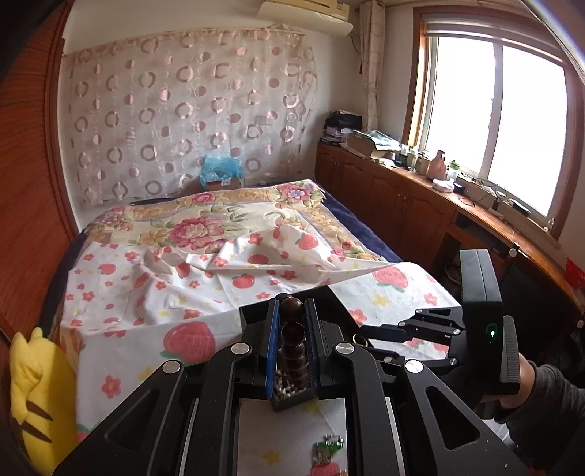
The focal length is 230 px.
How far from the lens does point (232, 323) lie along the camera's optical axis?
0.309 m

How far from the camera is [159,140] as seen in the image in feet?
4.773

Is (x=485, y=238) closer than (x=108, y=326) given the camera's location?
No

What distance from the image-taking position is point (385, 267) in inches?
17.62

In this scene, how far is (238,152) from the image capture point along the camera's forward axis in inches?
73.22

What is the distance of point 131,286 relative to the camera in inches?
23.85

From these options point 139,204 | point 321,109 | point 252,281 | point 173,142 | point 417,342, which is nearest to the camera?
point 417,342

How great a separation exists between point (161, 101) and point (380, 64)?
1.957 meters

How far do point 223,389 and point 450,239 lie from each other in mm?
1566

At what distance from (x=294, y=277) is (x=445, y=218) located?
1005 mm

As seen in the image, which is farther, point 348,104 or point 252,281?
point 348,104

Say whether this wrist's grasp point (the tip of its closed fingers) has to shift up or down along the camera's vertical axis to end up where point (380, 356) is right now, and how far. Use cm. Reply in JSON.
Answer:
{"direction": "down", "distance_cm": 6.5}

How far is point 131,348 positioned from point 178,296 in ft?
1.054

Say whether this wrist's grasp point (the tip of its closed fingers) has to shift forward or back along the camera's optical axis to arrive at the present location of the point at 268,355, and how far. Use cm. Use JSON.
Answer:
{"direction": "back", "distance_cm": 5.1}

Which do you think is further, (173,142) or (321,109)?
(321,109)

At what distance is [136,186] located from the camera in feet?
5.120

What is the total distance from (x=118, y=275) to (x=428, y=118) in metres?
2.367

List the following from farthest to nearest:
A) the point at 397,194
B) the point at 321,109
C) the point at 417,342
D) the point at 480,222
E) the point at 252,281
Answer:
the point at 321,109 → the point at 397,194 → the point at 480,222 → the point at 252,281 → the point at 417,342

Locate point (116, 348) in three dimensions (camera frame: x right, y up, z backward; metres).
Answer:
(-0.259, -0.146, -0.231)

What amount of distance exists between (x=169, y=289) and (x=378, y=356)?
22.47 inches

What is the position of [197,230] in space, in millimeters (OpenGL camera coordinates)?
(-452, 91, -1002)

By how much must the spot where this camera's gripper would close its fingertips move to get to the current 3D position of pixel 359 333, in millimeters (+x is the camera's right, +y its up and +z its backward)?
(76, -59, -102)

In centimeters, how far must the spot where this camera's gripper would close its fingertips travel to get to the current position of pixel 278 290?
59.3

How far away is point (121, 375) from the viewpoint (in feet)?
0.660

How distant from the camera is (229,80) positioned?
1.425 meters

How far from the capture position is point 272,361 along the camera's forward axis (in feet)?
0.256

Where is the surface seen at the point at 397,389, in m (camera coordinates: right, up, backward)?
(0.038, -0.051, -0.063)
